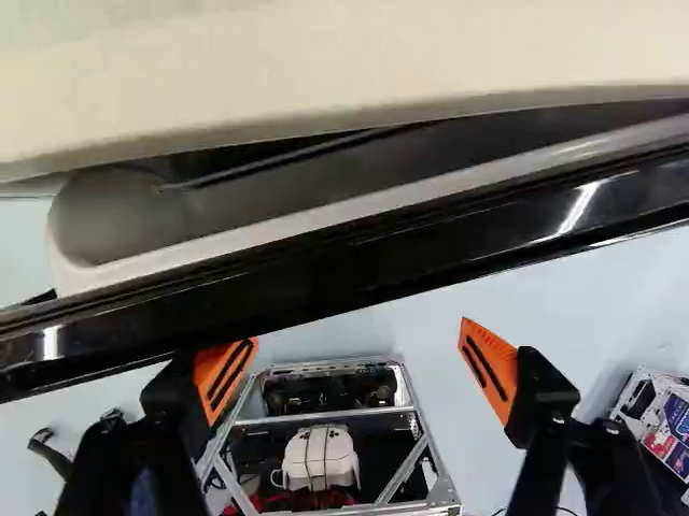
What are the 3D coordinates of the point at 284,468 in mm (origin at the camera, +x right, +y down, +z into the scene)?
(-162, 448, 586)

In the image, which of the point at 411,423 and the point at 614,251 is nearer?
the point at 411,423

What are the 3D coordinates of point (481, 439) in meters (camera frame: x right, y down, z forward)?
(0.577, 0.766, 1.176)

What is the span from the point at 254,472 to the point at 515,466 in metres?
1.28

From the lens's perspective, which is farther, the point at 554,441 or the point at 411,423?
the point at 411,423

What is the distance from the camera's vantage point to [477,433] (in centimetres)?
116.5

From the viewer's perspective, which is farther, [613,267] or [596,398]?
[596,398]

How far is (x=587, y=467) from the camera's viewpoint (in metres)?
0.10

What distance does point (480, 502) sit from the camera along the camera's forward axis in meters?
1.29

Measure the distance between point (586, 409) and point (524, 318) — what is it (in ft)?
2.04

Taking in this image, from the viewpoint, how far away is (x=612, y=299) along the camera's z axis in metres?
1.02

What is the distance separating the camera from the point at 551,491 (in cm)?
8.0

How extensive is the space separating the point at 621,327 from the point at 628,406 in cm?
35.1

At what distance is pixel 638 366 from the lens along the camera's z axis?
1122 millimetres

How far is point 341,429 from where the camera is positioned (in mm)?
674

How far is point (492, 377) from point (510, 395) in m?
0.02

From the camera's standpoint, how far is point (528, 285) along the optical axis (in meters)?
0.98
